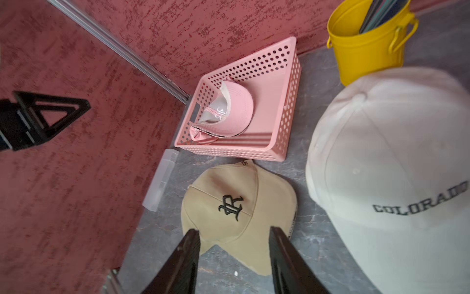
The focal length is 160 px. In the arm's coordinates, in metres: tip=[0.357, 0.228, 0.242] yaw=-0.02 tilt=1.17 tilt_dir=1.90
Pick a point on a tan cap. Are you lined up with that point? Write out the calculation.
Tan cap: pixel (239, 203)
Spot straight below the gripper: (329, 253)
Error right in the picture ~ -0.120 m
Error up in the picture ~ 0.074 m
Picture right, in the arm's axes = (cos(yaw), sin(yaw)) = (cos(-0.02), sin(-0.02)) = (1.000, -0.020)
Picture up, in the arm's axes = (-sin(yaw), cos(yaw)) = (0.020, 1.000)
Move = error right * picture right + error up * picture up = -0.120 * (1.000, -0.020) + 0.074 * (0.020, 1.000) = (-0.119, 0.076) m
Target = tip + move = (0.357, 0.228) + (-0.119, 0.076) = (0.238, 0.304) m
Length of the move = sqrt((-0.119)**2 + 0.076**2) = 0.141 m
Lined up (within 0.02 m)? 0.141 >= 0.02, so no
